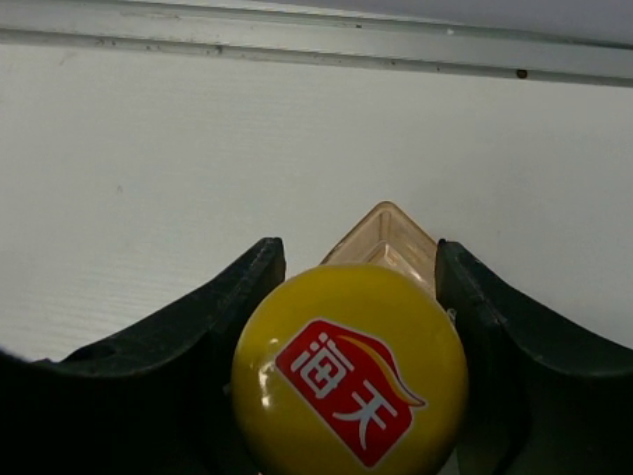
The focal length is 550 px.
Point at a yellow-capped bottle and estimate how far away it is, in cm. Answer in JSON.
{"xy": [351, 387], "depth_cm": 7.4}
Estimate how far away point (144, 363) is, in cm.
6.7
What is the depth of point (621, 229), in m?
0.311
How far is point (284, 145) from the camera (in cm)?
33.0
